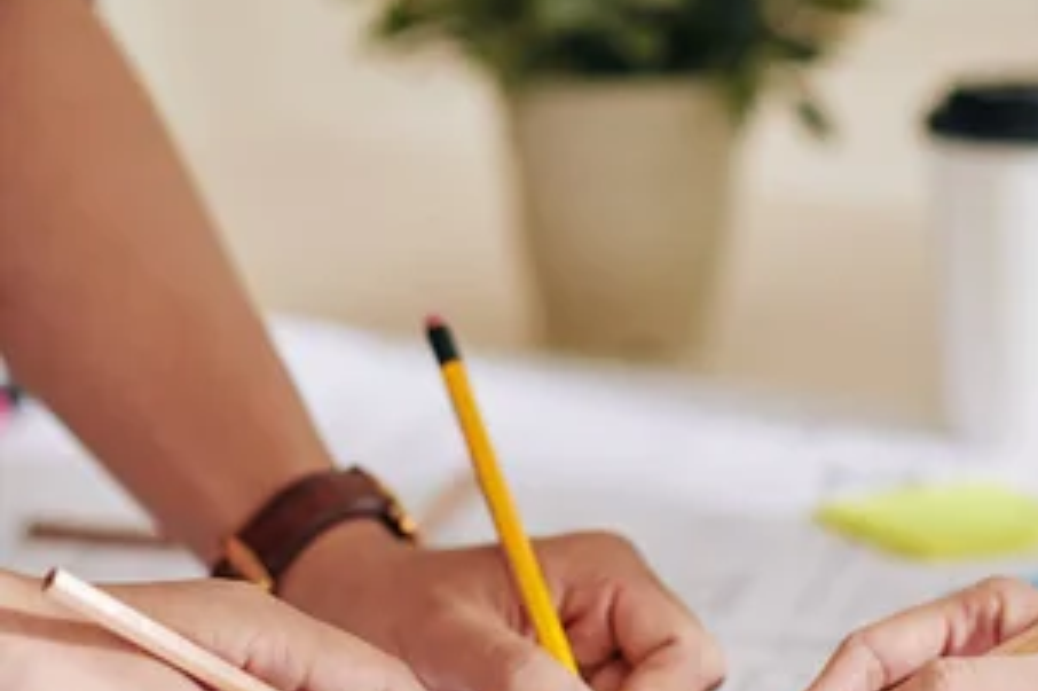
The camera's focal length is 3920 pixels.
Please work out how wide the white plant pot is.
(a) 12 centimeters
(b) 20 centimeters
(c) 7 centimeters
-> (a) 12 centimeters
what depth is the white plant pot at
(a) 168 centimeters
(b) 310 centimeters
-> (a) 168 centimeters
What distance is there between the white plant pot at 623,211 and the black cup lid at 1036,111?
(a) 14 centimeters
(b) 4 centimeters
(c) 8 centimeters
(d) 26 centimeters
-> (d) 26 centimeters
